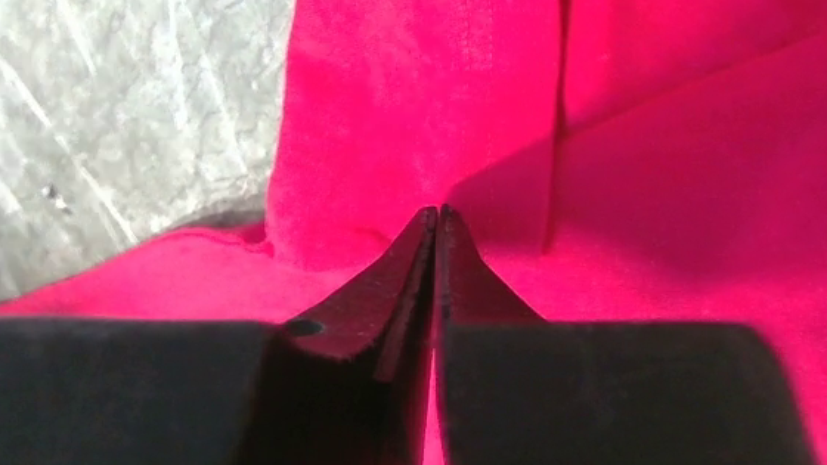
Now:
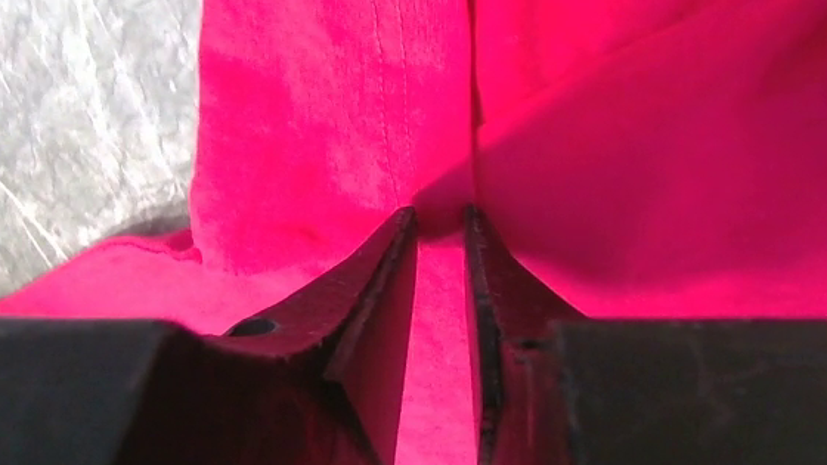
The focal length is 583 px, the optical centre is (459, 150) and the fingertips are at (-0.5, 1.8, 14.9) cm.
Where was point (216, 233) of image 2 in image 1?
[289, 229]
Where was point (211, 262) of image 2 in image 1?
[283, 256]
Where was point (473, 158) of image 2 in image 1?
[553, 168]
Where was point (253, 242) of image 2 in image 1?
[323, 239]
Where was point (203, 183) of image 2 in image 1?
[281, 179]
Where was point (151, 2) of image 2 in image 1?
[241, 4]
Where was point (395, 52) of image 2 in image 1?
[483, 61]
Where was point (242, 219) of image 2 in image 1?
[315, 216]
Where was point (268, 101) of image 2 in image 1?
[350, 103]
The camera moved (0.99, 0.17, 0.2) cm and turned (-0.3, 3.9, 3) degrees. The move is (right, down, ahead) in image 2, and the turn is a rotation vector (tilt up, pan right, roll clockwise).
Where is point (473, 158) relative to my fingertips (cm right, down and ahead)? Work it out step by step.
Match in image 1: (553, 168)
Lens distortion: small
Corrected for the turn = (553, 168) rotated by (0.3, -3.9, -3) degrees = (513, 161)
Parallax in x = 513 − 473 = 40 px
Pixels from centre = 513 − 459 = 54 px
Depth = (focal length × move right − pixels from centre × move ahead) / parallax = (583 × 0.99 − 54 × 0.2) / 40 = (577.17 − 10.8) / 40 = 566.37 / 40 = 14.2 cm
Right of the camera = (x − centre x) × depth / focal length = (473 − 459) × 14.2 / 583 = 0.3 cm
Down from the camera = (y − centre y) × depth / focal length = (158 − 150) × 14.2 / 583 = 0.2 cm
From the fingertips = (right, down, depth) − fingertips = (0.3, 0.2, 14.2) − (-0.5, 1.8, 14.9) = (0.8, -1.6, -0.7) cm
Between the fingers? maybe
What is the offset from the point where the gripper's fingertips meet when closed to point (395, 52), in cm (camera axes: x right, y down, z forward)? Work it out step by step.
Match in image 1: (483, 61)
Lens distortion: small
Corrected for the turn = (483, 61) rotated by (0.3, -3.9, -3) degrees = (439, 58)
Parallax in x = 439 − 395 = 44 px
Pixels from centre = 439 − 459 = -20 px
Depth = (focal length × move right − pixels from centre × move ahead) / parallax = (583 × 0.99 − (-20) × 0.2) / 44 = (577.17 − (-4)) / 44 = 581.17 / 44 = 13.2 cm
Right of the camera = (x − centre x) × depth / focal length = (395 − 459) × 13.2 / 583 = -1.4 cm
Down from the camera = (y − centre y) × depth / focal length = (52 − 150) × 13.2 / 583 = -2.2 cm
From the fingertips = (right, down, depth) − fingertips = (-1.4, -2.2, 13.2) − (-0.5, 1.8, 14.9) = (-0.9, -4.0, -1.7) cm
Between the fingers? no
